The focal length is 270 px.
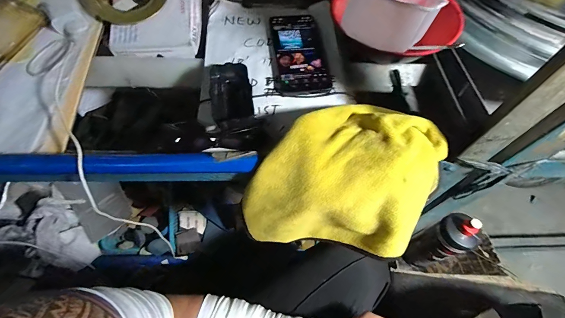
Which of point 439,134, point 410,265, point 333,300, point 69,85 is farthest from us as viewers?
point 410,265

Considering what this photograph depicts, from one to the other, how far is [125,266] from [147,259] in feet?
0.184

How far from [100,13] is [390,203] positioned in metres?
0.509

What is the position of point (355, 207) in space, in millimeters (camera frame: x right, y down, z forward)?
(83, 55, 308)

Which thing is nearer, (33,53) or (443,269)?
(33,53)

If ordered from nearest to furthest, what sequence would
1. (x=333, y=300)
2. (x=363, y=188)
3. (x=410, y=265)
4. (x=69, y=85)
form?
(x=363, y=188)
(x=69, y=85)
(x=333, y=300)
(x=410, y=265)

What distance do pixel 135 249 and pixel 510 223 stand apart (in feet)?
4.613

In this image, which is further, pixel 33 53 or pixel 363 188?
pixel 33 53

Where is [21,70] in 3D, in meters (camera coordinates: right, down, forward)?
(-0.369, -0.125, 0.383)

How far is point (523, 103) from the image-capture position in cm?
25.0

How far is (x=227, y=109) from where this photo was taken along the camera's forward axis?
0.364m

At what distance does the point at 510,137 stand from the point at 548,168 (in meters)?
0.104

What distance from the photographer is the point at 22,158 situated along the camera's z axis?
1.002 ft

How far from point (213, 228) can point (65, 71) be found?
549 millimetres

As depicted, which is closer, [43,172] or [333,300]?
[43,172]

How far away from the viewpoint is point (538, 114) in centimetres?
26.5

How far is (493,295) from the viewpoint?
0.697 metres

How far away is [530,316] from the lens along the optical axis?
521 millimetres

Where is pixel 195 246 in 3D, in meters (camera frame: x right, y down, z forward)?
(-0.256, 0.256, 0.793)

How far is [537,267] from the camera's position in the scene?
2.951ft

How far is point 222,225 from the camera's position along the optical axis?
788mm

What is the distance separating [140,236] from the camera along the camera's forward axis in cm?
79.7

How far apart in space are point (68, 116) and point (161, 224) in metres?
0.528
